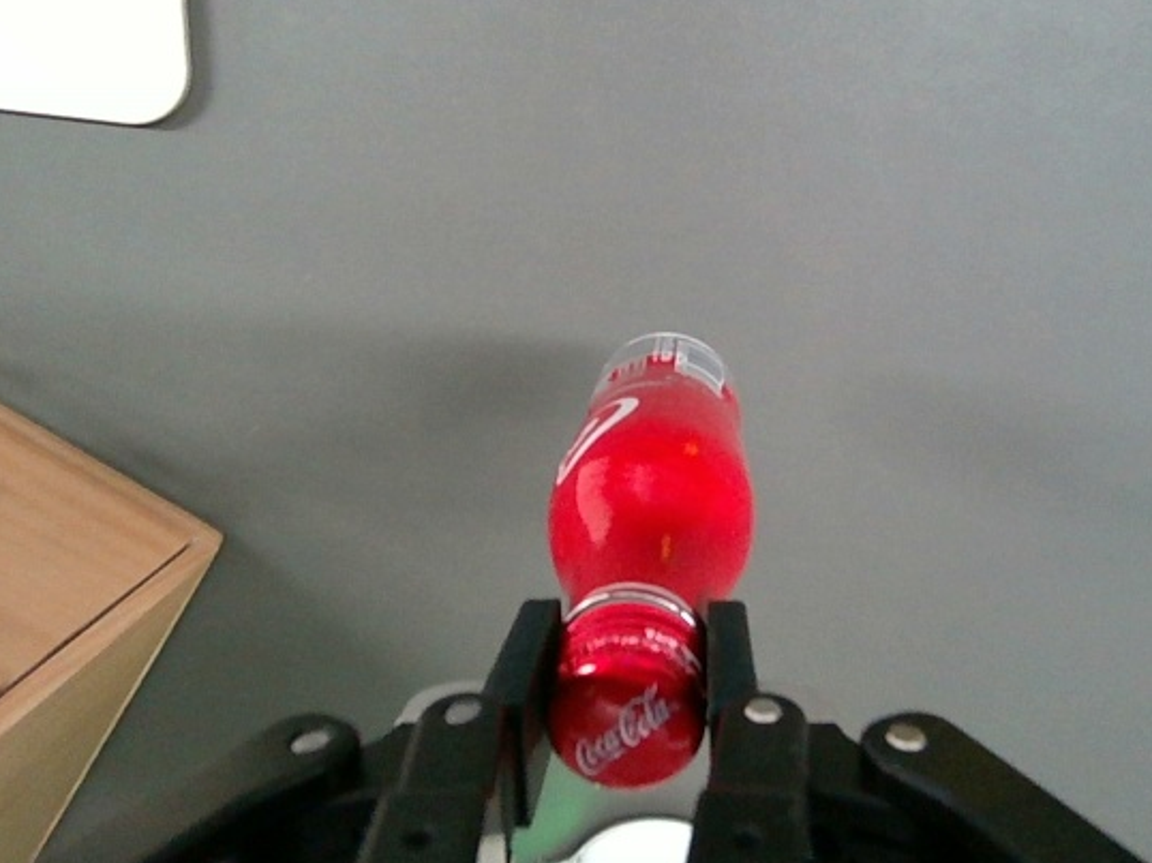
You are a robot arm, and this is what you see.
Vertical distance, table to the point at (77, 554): 7.2 cm
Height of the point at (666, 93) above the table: 0.0 cm
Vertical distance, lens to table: 49.7 cm
